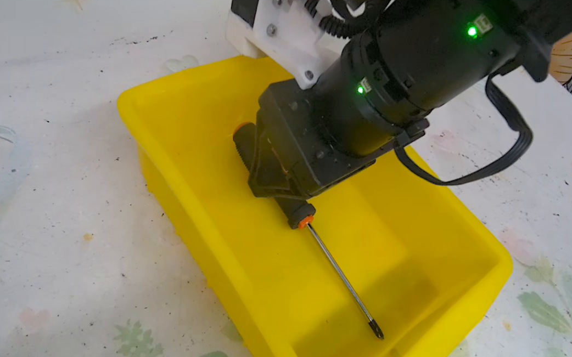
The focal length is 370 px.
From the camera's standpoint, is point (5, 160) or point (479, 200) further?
point (479, 200)

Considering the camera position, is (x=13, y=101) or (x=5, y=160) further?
(x=13, y=101)

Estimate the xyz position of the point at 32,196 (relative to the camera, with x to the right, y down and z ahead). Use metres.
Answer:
(-0.189, 0.014, 0.282)

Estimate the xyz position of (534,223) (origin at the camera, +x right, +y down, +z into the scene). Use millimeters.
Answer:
(266, 45, 383)

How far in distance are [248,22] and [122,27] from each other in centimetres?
22.0

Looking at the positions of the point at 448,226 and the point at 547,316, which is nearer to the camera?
the point at 448,226

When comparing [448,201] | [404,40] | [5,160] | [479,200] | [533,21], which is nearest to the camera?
[533,21]

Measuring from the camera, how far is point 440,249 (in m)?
0.29

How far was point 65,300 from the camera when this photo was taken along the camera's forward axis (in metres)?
0.24

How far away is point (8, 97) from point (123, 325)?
21.7 cm

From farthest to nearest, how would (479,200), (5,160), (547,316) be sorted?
1. (479,200)
2. (547,316)
3. (5,160)

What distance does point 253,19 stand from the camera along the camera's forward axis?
250mm

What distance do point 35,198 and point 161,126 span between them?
10.5 cm

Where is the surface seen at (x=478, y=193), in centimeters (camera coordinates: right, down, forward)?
(20.6, 1.6, 39.0)

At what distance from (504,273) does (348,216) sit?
5.12 inches

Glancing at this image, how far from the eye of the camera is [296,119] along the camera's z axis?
228 mm

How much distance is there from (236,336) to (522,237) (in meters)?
0.30

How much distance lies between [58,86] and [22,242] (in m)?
0.15

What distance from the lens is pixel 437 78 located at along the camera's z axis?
0.599ft

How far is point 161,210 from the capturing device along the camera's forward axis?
0.30m

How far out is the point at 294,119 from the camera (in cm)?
22.7

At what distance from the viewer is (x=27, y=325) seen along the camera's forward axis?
0.23 meters

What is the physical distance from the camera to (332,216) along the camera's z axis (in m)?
0.33
